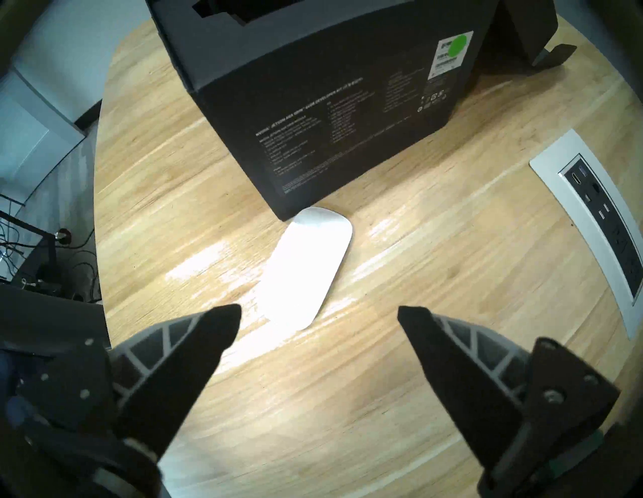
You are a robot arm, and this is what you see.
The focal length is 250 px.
### Based on this photo, what's the distance between pixel (343, 405) and the mouse at (305, 268)?
11.8 cm.

### Based on this photo, what's the distance between pixel (102, 189) and pixel (326, 483)?
42.0 cm.

### Based on this photo, what's the distance between pixel (414, 302) and pixel (319, 260)?
9.0 cm.

### Based on this photo, what's the distance between pixel (321, 61) and pixel (341, 359)?
20.7 cm.

